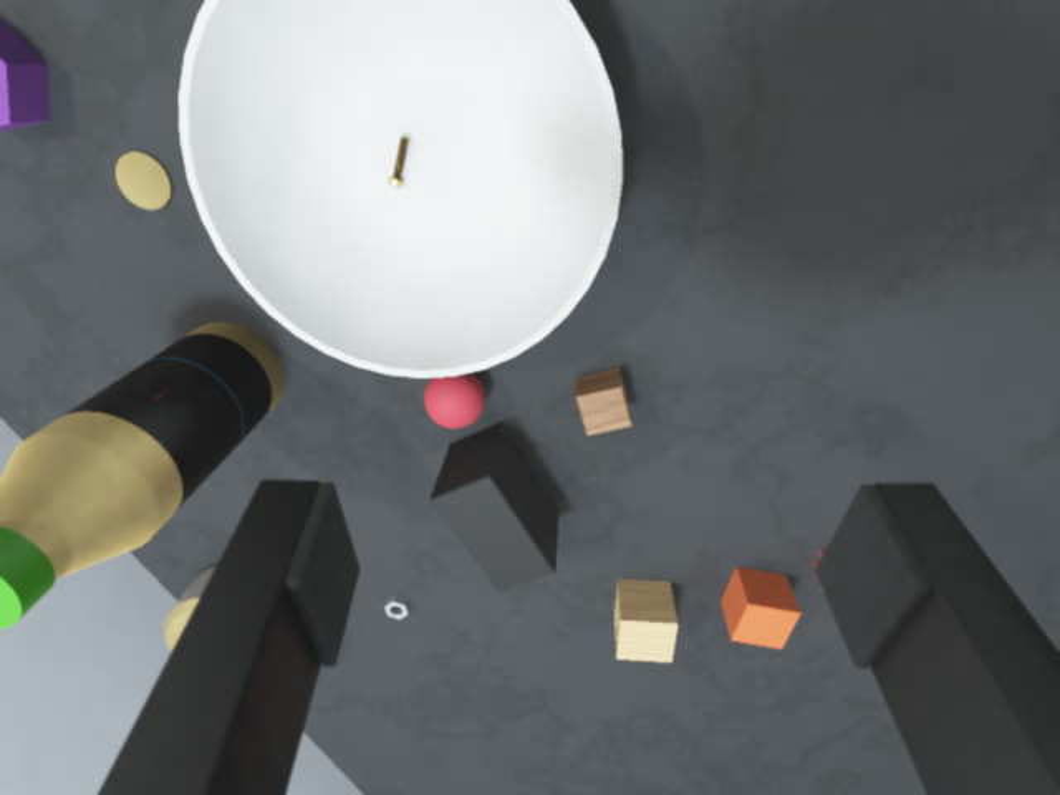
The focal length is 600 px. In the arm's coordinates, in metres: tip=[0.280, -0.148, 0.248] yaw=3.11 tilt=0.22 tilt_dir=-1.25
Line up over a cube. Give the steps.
Cube: pixel (603, 401)
Going straight down, the gripper lands at: (586, 260)
Error right in the image ≈ 0.011 m
Error up in the image ≈ -0.072 m
Image right, in the arm's axes = (cos(yaw), sin(yaw)) = (cos(3.11), sin(3.11)) = (-1.000, 0.032)
Image up, in the arm's axes = (-sin(yaw), cos(yaw)) = (-0.032, -1.000)
Move = error right × image right + error up × image up = 0.011 × (-1.000, 0.032) + (-0.072) × (-0.032, -1.000) = (-0.009, 0.072) m
New position = tip + move = (0.280, -0.148) + (-0.009, 0.072) = (0.271, -0.076) m
Distance to move = √((-0.009)² + 0.072²) = 0.073 m
Lined up before the move (within 0.02 m)? 0.073 ≥ 0.02, so no
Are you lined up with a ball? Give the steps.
Ball: pixel (454, 399)
Going straight down, the gripper lands at: (586, 260)
Error right in the image ≈ -0.057 m
Error up in the image ≈ -0.071 m
Image right, in the arm's axes = (cos(yaw), sin(yaw)) = (cos(3.11), sin(3.11)) = (-1.000, 0.032)
Image up, in the arm's axes = (-sin(yaw), cos(yaw)) = (-0.032, -1.000)
Move = error right × image right + error up × image up = -0.057 × (-1.000, 0.032) + (-0.071) × (-0.032, -1.000) = (0.059, 0.069) m
New position = tip + move = (0.280, -0.148) + (0.059, 0.069) = (0.339, -0.079) m
Distance to move = √(0.059² + 0.069²) = 0.091 m
Lined up (within 0.02 m)? 0.091 ≥ 0.02, so no
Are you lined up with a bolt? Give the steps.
Bolt: pixel (399, 163)
Going straight down, the gripper lands at: (586, 260)
Error right in the image ≈ -0.078 m
Error up in the image ≈ 0.029 m
Image right, in the arm's axes = (cos(yaw), sin(yaw)) = (cos(3.11), sin(3.11)) = (-1.000, 0.032)
Image up, in the arm's axes = (-sin(yaw), cos(yaw)) = (-0.032, -1.000)
Move = error right × image right + error up × image up = -0.078 × (-1.000, 0.032) + 0.029 × (-0.032, -1.000) = (0.077, -0.031) m
New position = tip + move = (0.280, -0.148) + (0.077, -0.031) = (0.357, -0.179) m
Distance to move = √(0.077² + (-0.031)²) = 0.083 m
Lined up (within 0.02 m)? 0.083 ≥ 0.02, so no
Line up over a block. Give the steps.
Block: pixel (645, 620)
Going straight down, the gripper lands at: (586, 260)
Error right in the image ≈ 0.041 m
Error up in the image ≈ -0.203 m
Image right, in the arm's axes = (cos(yaw), sin(yaw)) = (cos(3.11), sin(3.11)) = (-1.000, 0.032)
Image up, in the arm's axes = (-sin(yaw), cos(yaw)) = (-0.032, -1.000)
Move = error right × image right + error up × image up = 0.041 × (-1.000, 0.032) + (-0.203) × (-0.032, -1.000) = (-0.035, 0.204) m
New position = tip + move = (0.280, -0.148) + (-0.035, 0.204) = (0.245, 0.056) m
Distance to move = √((-0.035)² + 0.204²) = 0.207 m
Lined up before the move (within 0.02 m)? 0.207 ≥ 0.02, so no
